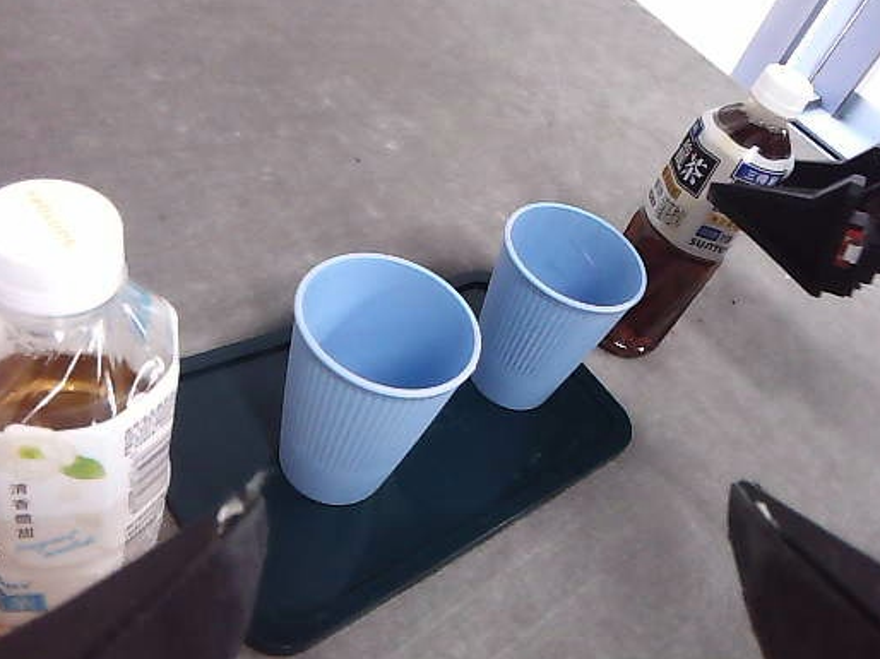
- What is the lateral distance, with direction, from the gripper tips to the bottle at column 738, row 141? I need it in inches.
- right by 5.2 inches
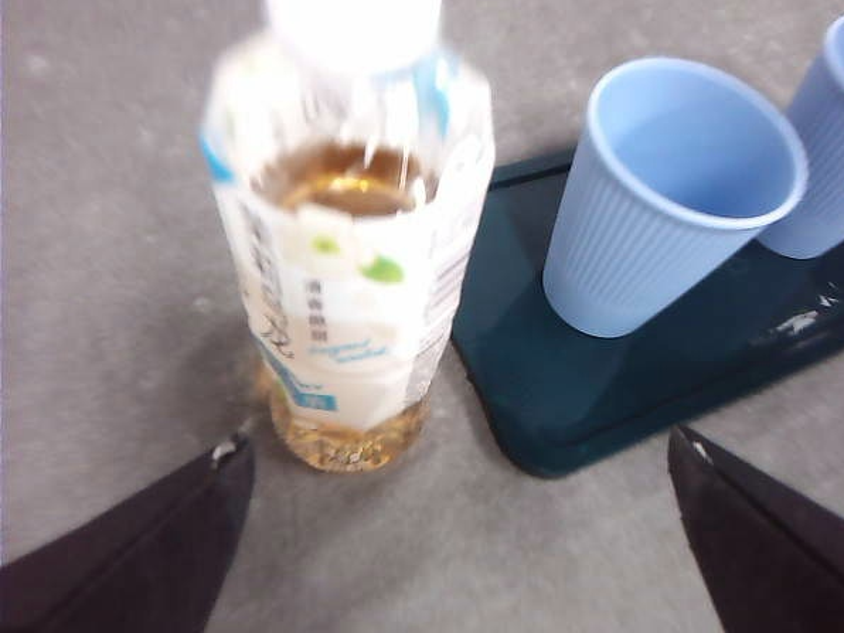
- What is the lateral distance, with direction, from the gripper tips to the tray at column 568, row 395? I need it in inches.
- right by 1.9 inches
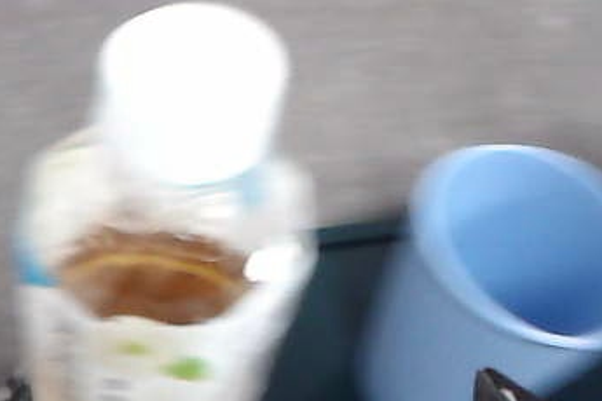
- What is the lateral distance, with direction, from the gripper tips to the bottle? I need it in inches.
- left by 0.7 inches
